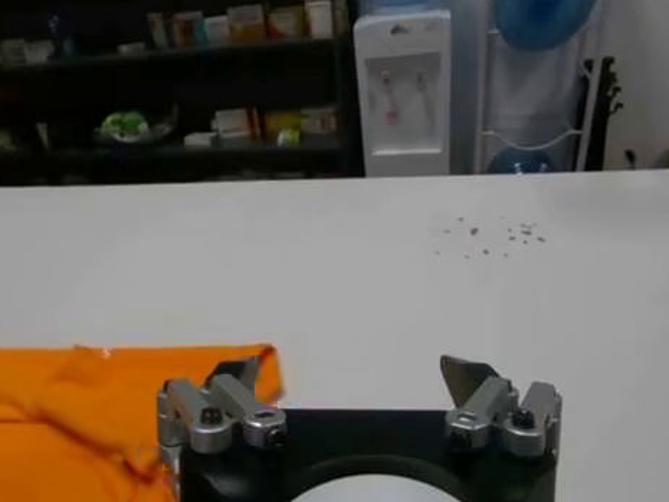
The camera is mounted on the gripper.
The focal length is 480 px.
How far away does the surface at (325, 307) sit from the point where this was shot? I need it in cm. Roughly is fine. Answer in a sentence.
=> From the viewpoint of this photo, the surface at (325, 307) is 45 cm away.
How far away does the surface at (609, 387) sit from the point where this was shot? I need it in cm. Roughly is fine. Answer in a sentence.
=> From the viewpoint of this photo, the surface at (609, 387) is 34 cm away.
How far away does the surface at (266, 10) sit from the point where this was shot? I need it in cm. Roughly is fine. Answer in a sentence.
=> From the viewpoint of this photo, the surface at (266, 10) is 175 cm away.
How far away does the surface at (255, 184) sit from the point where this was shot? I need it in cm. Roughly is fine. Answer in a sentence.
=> From the viewpoint of this photo, the surface at (255, 184) is 72 cm away.
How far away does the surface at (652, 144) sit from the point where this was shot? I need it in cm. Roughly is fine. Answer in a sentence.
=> From the viewpoint of this photo, the surface at (652, 144) is 176 cm away.
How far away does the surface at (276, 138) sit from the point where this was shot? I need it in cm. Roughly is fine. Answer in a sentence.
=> From the viewpoint of this photo, the surface at (276, 138) is 190 cm away.
